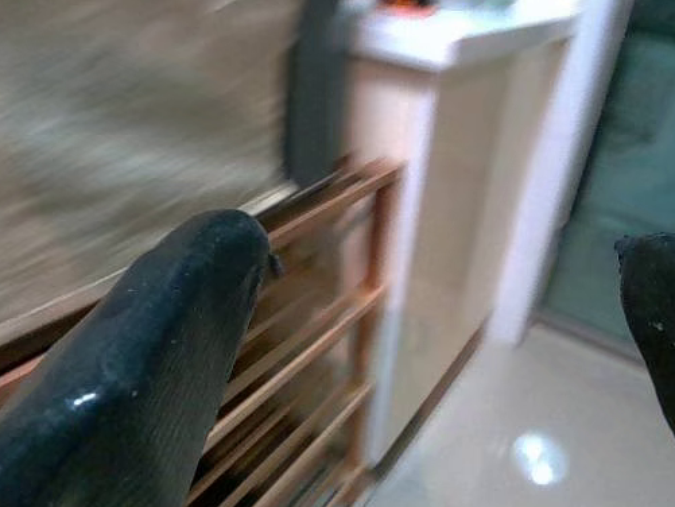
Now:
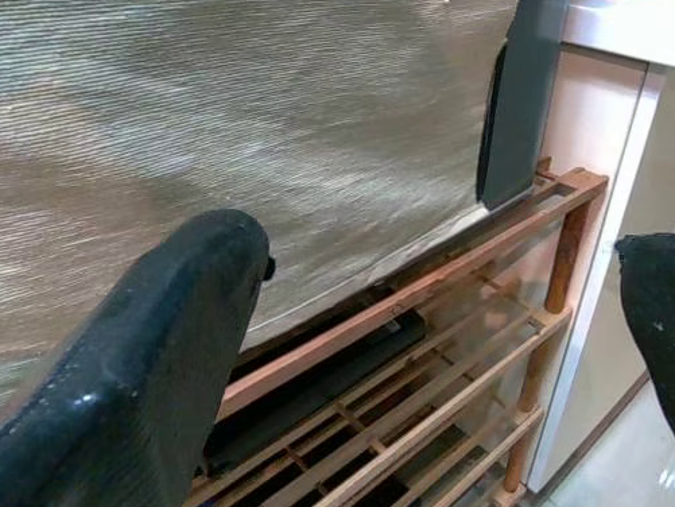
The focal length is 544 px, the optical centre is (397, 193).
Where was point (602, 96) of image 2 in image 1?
[393, 100]
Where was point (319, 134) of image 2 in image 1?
[115, 114]
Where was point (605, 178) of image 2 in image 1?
[398, 167]
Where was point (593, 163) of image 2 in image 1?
[391, 156]
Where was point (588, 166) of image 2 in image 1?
[385, 158]
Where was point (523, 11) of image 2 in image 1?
[305, 17]
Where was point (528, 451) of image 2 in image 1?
[360, 427]
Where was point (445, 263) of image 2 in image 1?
hidden
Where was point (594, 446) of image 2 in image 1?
[423, 419]
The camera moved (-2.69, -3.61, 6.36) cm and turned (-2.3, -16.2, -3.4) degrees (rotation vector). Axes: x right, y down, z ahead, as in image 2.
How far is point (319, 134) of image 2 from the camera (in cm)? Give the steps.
Same point in image 1: (115, 114)
Lens distortion: small
Without the rotation = (115, 114) rotated by (2.3, 16.2, 3.4) degrees = (293, 89)
Parallax in y = 89 - 134 = -45 px
Pixels from centre = 89 - 193 = -104 px
Depth = (focal length * move down - pixels from centre * move ahead) / parallax = (544 * (-3.61) - (-104) * 6.36) / (-45) = (-1963.84 - (-661.44)) / (-45) = -1302.4 / (-45) = 28.9 cm
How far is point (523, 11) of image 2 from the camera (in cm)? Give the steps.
Same point in image 1: (305, 17)
Lens distortion: small
Without the rotation = (305, 17) rotated by (2.3, 16.2, 3.4) degrees = (471, -7)
Parallax in x = 471 - 523 = -52 px
Pixels from centre = 471 - 397 = 74 px
Depth = (focal length * move right - pixels from centre * move ahead) / parallax = (544 * (-2.69) - 74 * 6.36) / (-52) = (-1463.36 - 470.64) / (-52) = -1934 / (-52) = 37.2 cm
